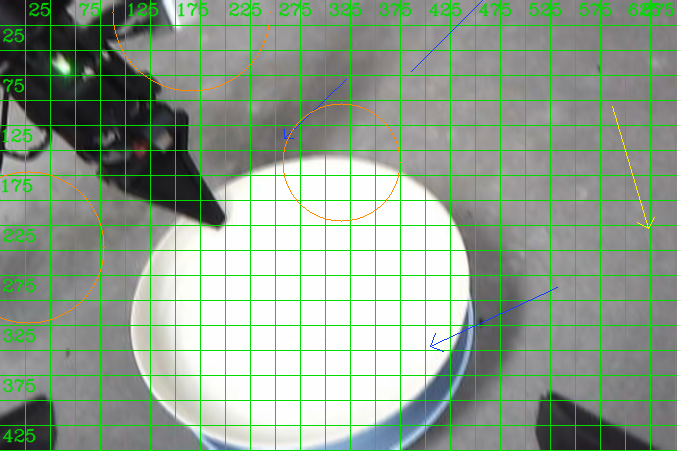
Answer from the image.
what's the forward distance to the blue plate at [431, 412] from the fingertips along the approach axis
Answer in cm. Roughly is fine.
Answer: 20cm
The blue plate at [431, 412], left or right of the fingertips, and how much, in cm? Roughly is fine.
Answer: Right 7cm
